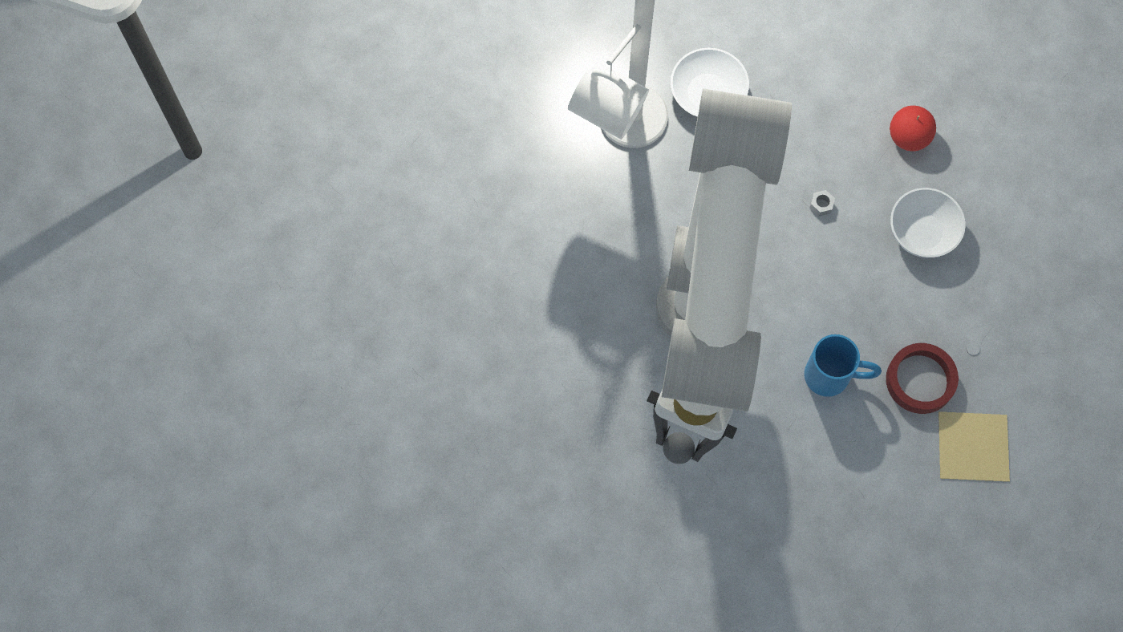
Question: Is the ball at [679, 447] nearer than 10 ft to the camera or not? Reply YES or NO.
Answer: YES

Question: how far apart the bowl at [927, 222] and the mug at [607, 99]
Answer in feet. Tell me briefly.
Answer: roughly 1.8 ft

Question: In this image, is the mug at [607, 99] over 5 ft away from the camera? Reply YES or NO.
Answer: YES

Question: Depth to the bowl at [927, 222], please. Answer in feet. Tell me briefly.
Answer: 8.1 ft.

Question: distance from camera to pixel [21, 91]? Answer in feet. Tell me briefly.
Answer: Pixel [21, 91] sits about 8.3 ft away.

